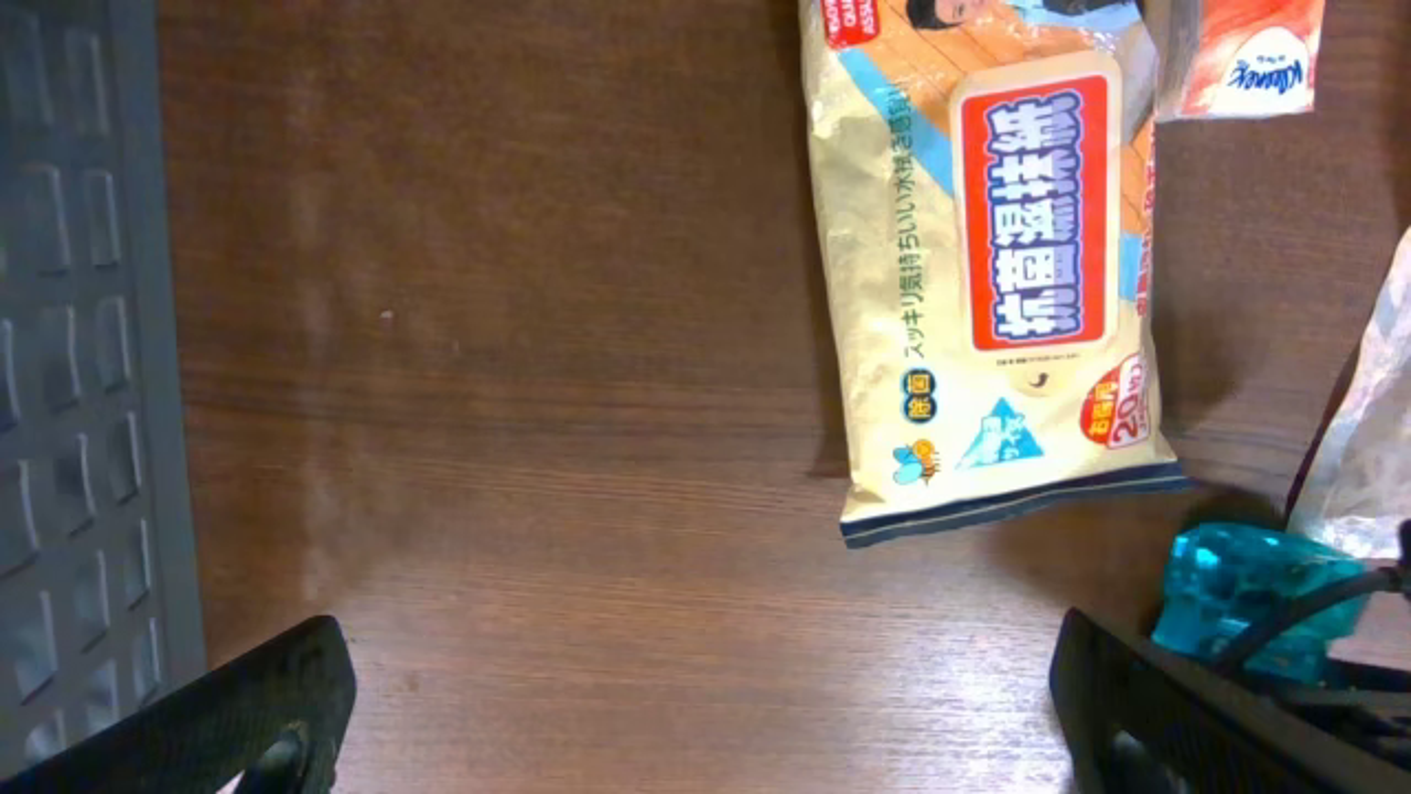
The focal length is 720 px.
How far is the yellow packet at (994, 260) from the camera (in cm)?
23.7
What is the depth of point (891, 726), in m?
0.324
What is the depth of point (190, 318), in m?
0.266
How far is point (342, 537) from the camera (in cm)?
28.9
